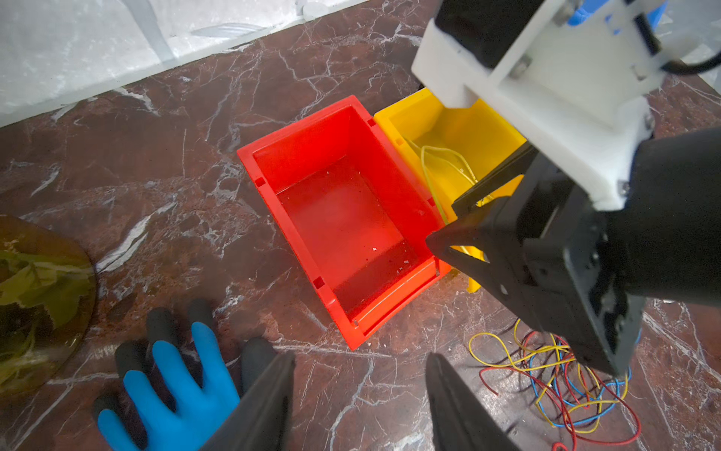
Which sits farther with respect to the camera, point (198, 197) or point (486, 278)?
point (198, 197)

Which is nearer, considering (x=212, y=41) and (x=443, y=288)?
(x=443, y=288)

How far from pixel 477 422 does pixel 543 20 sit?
0.340 ft

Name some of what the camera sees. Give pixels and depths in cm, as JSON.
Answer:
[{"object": "red bin", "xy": [389, 151], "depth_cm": 22.6}]

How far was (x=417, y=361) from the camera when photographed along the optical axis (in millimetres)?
248

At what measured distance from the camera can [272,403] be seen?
0.243 ft

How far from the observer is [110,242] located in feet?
0.814

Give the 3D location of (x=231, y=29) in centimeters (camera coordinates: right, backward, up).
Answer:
(-18.4, -36.2, 26.1)

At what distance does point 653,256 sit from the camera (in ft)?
0.273

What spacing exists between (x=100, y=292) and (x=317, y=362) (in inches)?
8.28

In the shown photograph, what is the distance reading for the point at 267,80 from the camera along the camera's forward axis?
0.332m

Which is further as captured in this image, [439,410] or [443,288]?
[443,288]

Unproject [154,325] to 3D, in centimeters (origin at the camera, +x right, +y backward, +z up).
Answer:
(-17.0, -20.9, -7.9)

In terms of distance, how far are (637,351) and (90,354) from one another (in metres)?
0.544

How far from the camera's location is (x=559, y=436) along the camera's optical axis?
0.242 meters

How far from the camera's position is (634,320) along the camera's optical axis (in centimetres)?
10.1

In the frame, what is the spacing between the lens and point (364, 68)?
35.9 centimetres

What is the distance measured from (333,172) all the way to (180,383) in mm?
229
